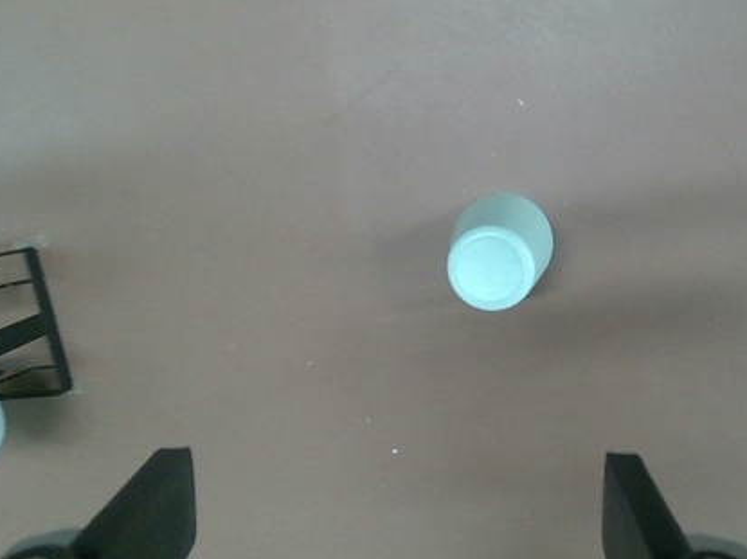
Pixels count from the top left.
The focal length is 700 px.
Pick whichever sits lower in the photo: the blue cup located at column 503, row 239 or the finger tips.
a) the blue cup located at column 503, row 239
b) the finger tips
b
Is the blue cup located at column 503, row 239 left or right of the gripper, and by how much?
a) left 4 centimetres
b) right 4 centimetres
b
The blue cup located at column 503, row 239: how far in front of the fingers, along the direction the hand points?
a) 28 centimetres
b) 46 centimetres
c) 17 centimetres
a
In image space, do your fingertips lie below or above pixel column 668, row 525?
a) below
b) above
b
